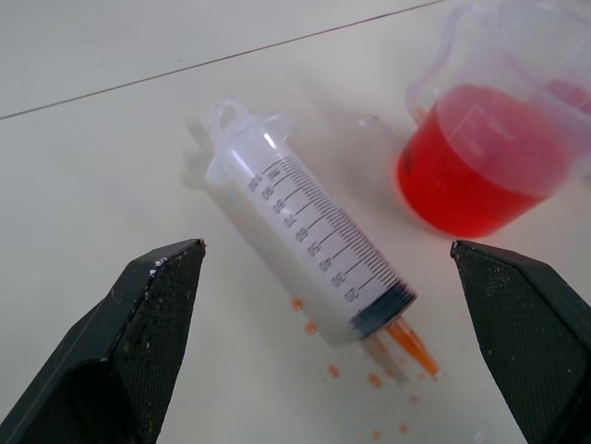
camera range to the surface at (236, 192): 21.6 cm
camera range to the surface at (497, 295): 8.1 cm
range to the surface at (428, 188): 22.0 cm
